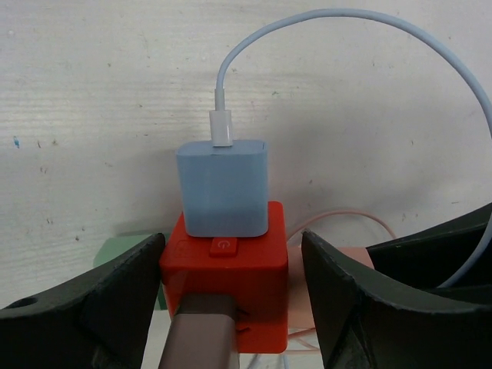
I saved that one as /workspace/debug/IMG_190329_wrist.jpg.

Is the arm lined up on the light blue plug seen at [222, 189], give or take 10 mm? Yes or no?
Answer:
No.
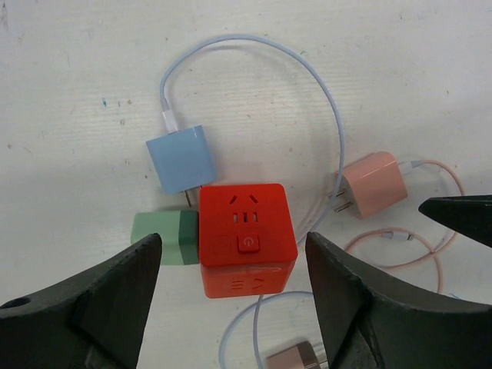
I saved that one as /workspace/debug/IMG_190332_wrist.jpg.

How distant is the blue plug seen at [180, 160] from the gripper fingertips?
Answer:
Approx. 88 mm.
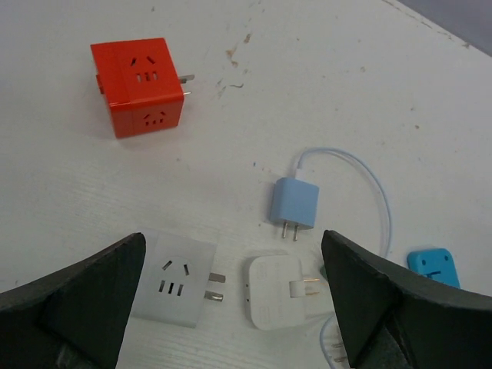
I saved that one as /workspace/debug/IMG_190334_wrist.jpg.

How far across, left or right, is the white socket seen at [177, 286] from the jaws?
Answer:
42 mm left.
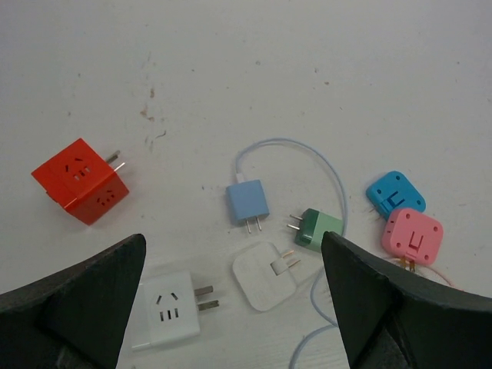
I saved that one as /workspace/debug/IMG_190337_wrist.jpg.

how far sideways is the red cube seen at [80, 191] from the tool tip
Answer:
156 mm left.
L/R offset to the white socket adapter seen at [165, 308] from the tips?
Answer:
66 mm left.
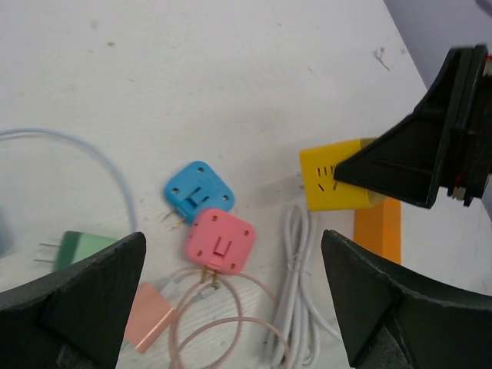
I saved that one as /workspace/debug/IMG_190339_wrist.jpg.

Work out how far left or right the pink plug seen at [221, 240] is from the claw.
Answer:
20 mm left.
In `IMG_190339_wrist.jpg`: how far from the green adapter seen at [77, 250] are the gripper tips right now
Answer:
Approx. 164 mm.
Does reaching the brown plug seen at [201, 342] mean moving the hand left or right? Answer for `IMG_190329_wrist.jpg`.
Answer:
Left.
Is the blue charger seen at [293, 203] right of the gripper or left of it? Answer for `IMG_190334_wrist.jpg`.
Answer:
Right.
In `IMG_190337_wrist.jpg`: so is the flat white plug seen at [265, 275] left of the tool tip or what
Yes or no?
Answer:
No.
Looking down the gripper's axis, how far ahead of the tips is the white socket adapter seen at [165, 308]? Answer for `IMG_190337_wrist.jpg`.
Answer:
Approx. 14 mm.
